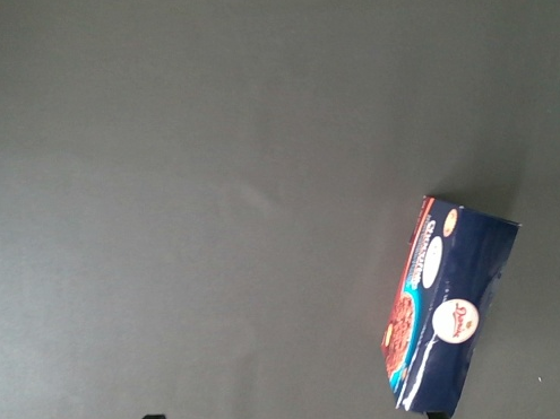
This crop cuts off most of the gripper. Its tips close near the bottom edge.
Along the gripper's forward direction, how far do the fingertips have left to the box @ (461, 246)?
Along the tool axis, the box @ (461, 246) sits beyond the tool tip by 13.6 cm.
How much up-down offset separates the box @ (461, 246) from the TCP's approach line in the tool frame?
In gripper coordinates, the vertical delta from the gripper's pointing axis to the box @ (461, 246) is 4.8 cm up.
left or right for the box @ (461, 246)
The box @ (461, 246) is positioned to the gripper's right.
